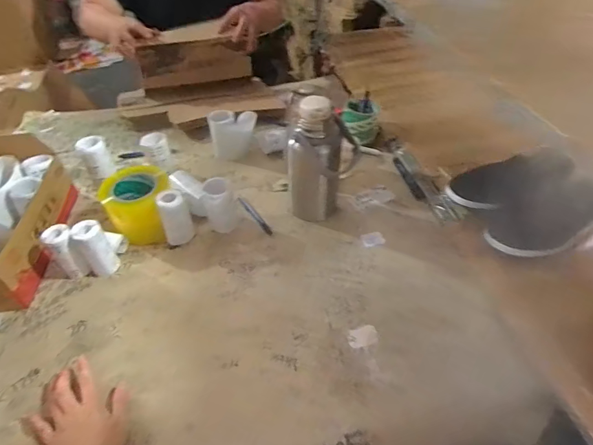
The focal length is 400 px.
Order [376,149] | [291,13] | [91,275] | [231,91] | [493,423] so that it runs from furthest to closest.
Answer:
[291,13] > [231,91] > [376,149] > [91,275] > [493,423]

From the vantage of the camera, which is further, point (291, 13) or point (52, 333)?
point (291, 13)

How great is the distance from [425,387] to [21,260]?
638mm

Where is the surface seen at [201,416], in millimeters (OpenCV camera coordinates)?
(-129, 263, 537)

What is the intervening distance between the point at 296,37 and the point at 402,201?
194.2cm

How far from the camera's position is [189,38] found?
1.027 metres

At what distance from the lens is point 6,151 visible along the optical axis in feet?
2.514

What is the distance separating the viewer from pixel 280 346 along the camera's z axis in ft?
1.988

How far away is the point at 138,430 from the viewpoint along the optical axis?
1.685 ft

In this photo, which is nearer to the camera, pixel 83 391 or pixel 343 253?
pixel 83 391

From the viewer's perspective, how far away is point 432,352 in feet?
2.032

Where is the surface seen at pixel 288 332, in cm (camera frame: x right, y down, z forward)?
(-1.2, 17.3, 62.0)

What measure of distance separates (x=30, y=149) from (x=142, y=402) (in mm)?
599

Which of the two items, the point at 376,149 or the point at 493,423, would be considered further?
the point at 376,149

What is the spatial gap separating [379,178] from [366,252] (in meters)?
0.219

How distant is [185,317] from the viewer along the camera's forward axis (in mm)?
625

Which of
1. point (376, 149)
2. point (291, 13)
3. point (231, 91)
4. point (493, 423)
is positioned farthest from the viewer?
point (291, 13)

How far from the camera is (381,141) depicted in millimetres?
975

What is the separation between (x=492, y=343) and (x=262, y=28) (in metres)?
1.017

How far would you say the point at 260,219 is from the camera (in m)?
0.765

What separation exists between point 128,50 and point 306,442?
100.6 centimetres

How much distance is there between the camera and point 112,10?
1.240 metres

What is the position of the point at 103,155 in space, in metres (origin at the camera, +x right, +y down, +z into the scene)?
(-0.404, -0.140, 0.826)
